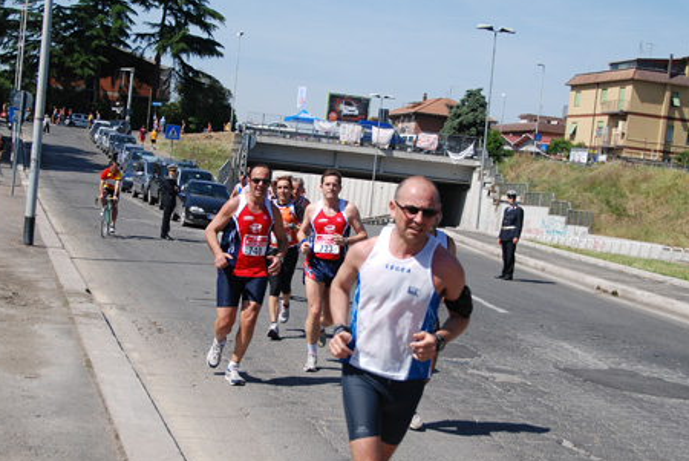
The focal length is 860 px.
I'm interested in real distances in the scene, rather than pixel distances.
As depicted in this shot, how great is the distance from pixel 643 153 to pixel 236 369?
70583mm

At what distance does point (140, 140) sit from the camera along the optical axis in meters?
71.5

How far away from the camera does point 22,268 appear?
1256 cm

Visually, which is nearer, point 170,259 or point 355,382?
point 355,382

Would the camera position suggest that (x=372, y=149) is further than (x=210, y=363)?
Yes

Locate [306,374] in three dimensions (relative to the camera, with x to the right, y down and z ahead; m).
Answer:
(-0.34, 1.32, 7.92)

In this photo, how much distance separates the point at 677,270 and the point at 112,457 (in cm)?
2158

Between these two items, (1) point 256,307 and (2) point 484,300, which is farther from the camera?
(2) point 484,300

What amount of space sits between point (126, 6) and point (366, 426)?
238 feet

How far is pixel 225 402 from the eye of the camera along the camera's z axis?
6718 mm

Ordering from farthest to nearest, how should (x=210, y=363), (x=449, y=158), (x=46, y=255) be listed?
(x=449, y=158) > (x=46, y=255) > (x=210, y=363)

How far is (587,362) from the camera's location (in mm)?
9905

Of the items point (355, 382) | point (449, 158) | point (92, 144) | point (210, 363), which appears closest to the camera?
point (355, 382)

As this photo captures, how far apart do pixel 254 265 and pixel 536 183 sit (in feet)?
142

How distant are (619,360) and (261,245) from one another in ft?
16.8

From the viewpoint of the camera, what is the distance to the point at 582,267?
917 inches

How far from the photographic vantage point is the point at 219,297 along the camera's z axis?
7244 millimetres

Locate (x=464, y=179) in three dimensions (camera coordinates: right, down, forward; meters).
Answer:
(7.14, -3.00, 51.40)

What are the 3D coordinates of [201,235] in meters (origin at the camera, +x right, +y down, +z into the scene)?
(-3.97, 0.13, 23.98)

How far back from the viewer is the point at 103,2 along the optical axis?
2836 inches

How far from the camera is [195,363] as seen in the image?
7.94 metres

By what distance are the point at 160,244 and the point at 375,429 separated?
53.2 ft

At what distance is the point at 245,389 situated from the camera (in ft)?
23.5
